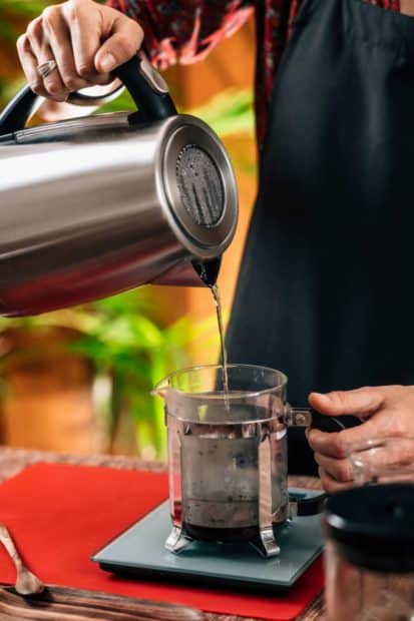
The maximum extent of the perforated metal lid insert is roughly 7 cm.
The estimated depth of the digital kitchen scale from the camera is 126 cm.
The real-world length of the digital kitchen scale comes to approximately 19 cm.
